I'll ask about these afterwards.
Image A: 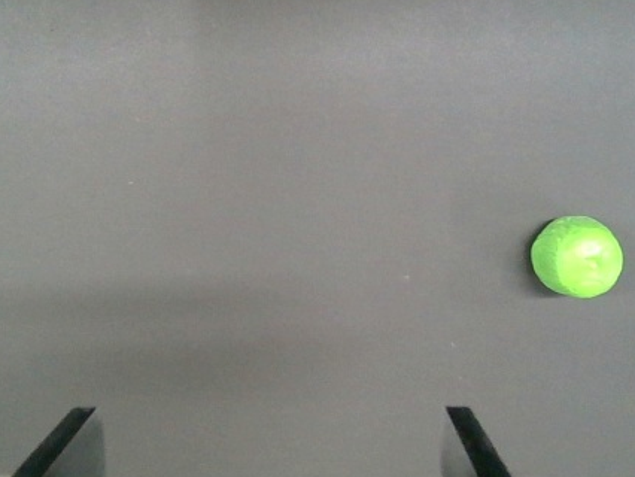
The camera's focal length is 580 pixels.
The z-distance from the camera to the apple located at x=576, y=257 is 0.511 metres.
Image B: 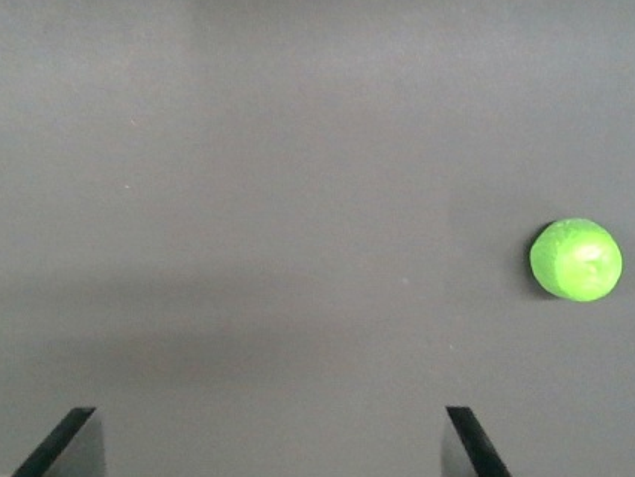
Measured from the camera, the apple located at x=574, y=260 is 0.508 metres away.
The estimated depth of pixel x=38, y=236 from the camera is 0.572 metres.
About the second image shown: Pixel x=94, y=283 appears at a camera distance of 0.583 metres.
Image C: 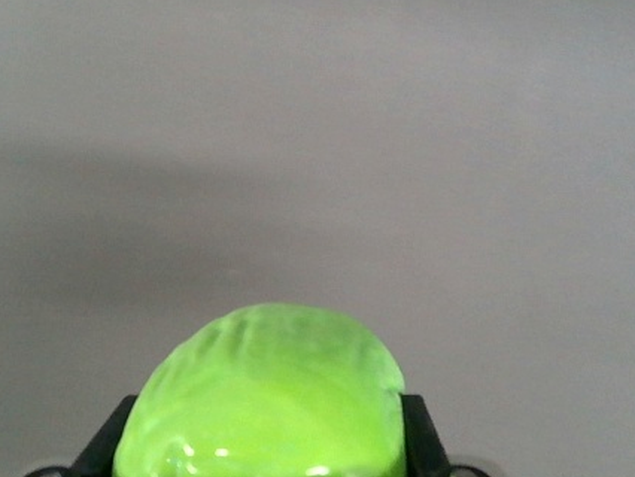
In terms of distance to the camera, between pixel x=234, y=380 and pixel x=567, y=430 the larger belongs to pixel x=567, y=430.
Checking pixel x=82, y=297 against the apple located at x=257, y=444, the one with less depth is the apple located at x=257, y=444.
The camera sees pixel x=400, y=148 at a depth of 0.490 metres.
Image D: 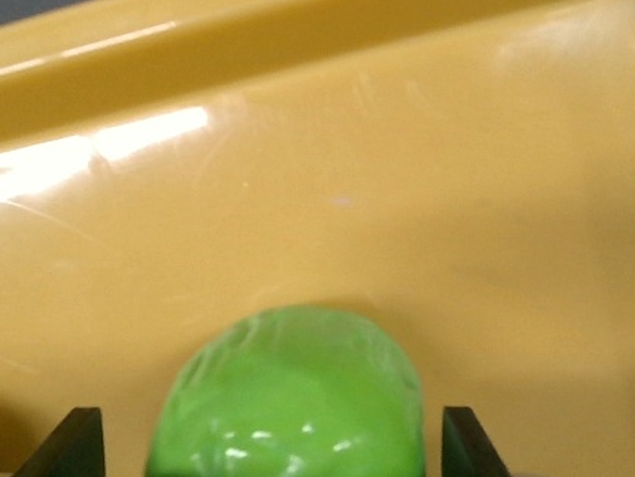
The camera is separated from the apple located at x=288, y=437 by 0.120 metres.
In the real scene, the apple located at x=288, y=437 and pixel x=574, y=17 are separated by 0.140 metres, point to point.
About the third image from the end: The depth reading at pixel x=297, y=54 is 0.536 metres.
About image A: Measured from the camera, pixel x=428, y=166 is 0.562 metres away.
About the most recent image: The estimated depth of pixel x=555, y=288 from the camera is 0.172 metres.
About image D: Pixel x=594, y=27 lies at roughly 0.166 metres from the camera.
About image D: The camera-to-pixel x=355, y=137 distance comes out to 0.171 metres.
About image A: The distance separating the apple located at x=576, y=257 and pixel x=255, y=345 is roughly 0.317 metres.
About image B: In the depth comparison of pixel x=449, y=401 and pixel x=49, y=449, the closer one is pixel x=49, y=449.
